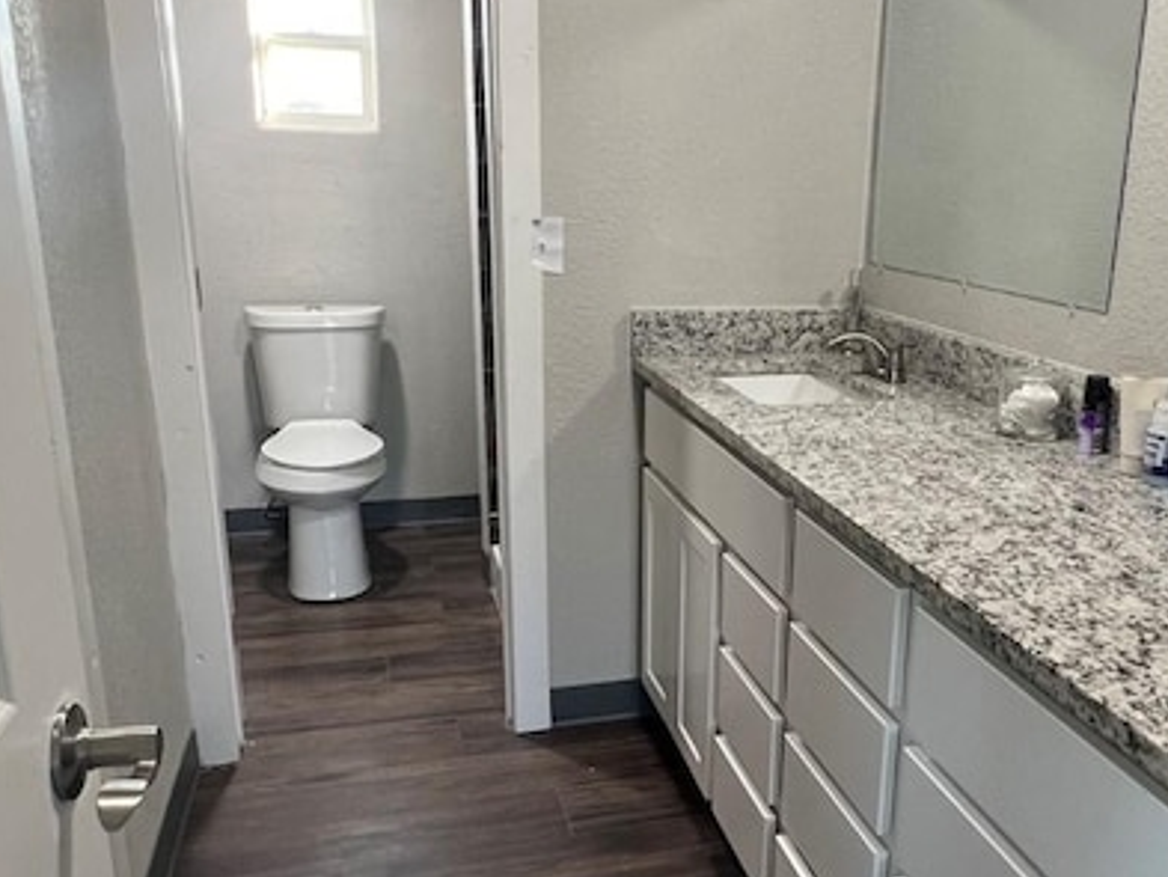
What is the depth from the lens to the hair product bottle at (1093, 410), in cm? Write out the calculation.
Edge pixels: (1100, 374), (1092, 457)
True span across the line of sight ≈ 14.0 cm
Span in the image = sqrt((1100 - 1092)^2 + (457 - 374)^2) = 83 px
Focal length ≈ 1060 px
Depth = focal length * true span / span in the image = 1060 * 14.0 / 83 = 178.8 cm
